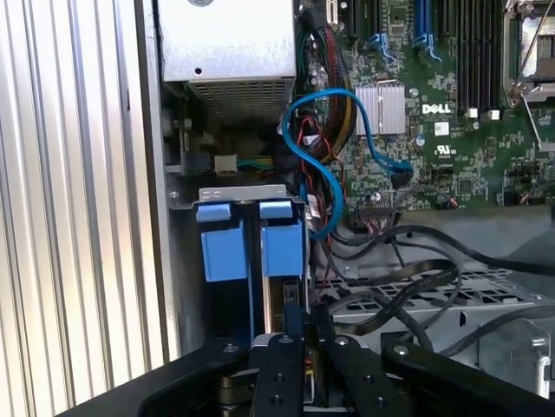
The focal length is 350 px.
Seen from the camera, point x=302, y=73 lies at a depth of 28 centimetres.
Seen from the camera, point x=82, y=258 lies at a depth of 32 centimetres.
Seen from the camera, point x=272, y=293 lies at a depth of 19 centimetres.
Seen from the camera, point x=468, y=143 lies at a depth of 32 centimetres.
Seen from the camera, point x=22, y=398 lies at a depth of 33 centimetres.
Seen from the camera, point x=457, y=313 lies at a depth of 25 centimetres.
